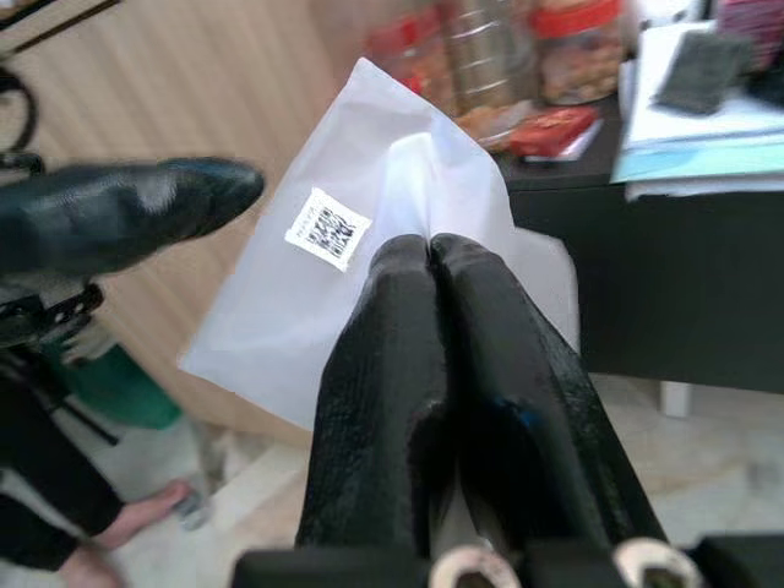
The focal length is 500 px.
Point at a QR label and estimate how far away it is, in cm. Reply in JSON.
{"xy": [327, 229], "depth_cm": 11.2}
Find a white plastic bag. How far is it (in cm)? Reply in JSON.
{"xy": [382, 153], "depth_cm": 11.8}
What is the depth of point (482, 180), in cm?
12.4
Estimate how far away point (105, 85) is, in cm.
52.0
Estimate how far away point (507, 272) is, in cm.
7.3
